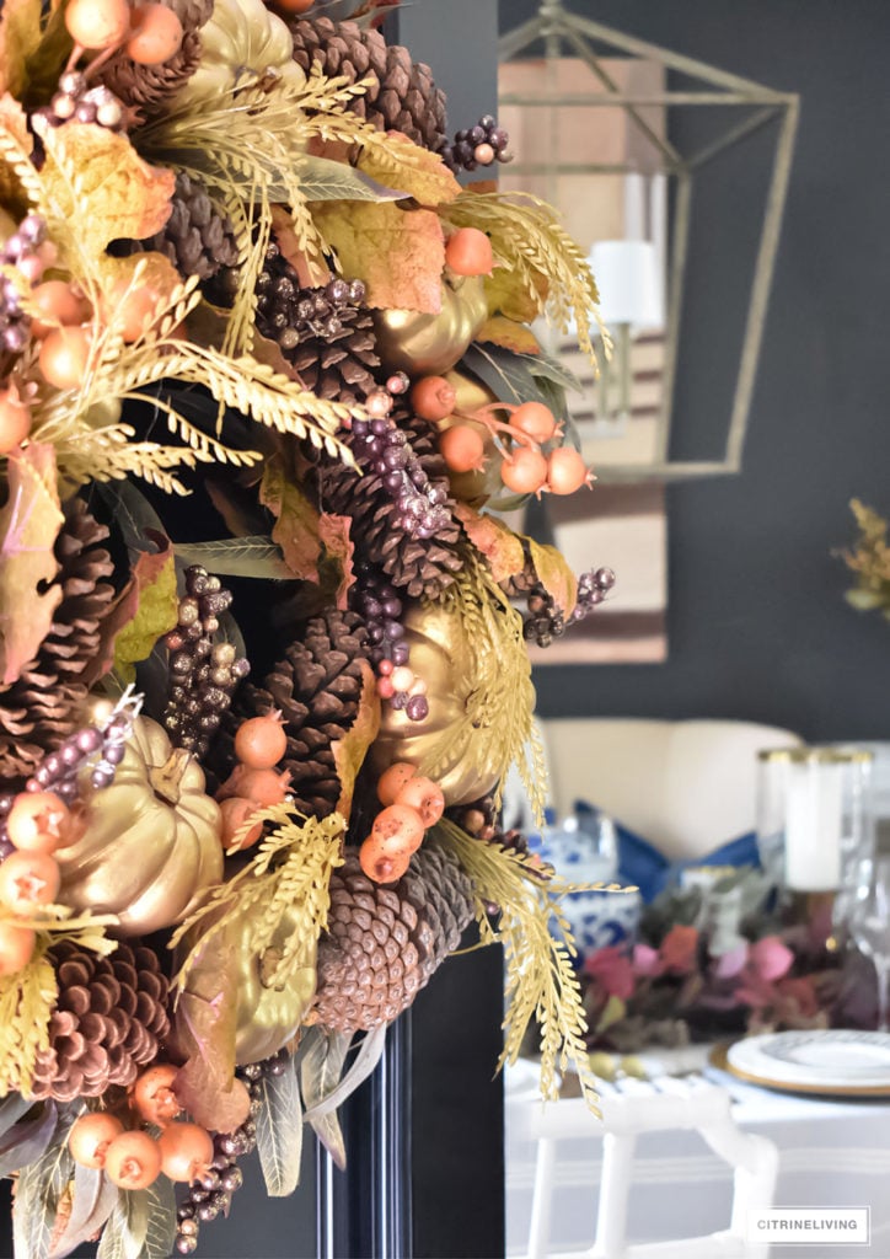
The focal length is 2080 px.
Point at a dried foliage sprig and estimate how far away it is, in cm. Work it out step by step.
Position in the image: (529, 954)
Edges: (446, 819), (594, 1108)
Size in the image = √((594 − 446)² + (1108 − 819)²) = 325 px
True size ≈ 16.9 cm
Distance from the camera = focal length × true size / size in the image = 2080 × 16.9 / 325 = 108.2 cm
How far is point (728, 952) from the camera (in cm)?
200.0
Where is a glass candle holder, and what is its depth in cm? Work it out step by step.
Position in the image: (815, 816)
Edges: (814, 891), (815, 746)
Size in the image = √((815 − 814)² + (891 − 746)²) = 145 px
True size ≈ 15.2 cm
Distance from the camera = focal length × true size / size in the image = 2080 × 15.2 / 145 = 218.0 cm
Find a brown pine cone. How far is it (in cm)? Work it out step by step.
Position in the image: (306, 706)
Edges: (296, 807), (336, 611)
Size in the image = √((336 − 296)² + (807 − 611)²) = 200 px
True size ≈ 10.1 cm
Distance from the camera = focal length × true size / size in the image = 2080 × 10.1 / 200 = 105.0 cm
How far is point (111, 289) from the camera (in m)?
0.93
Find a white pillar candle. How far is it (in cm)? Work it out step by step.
Position in the image: (814, 828)
Edges: (813, 890), (816, 764)
Size in the image = √((816 − 813)² + (890 − 764)²) = 126 px
True size ≈ 13.2 cm
Distance from the camera = focal length × true size / size in the image = 2080 × 13.2 / 126 = 217.9 cm
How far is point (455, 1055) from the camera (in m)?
1.24
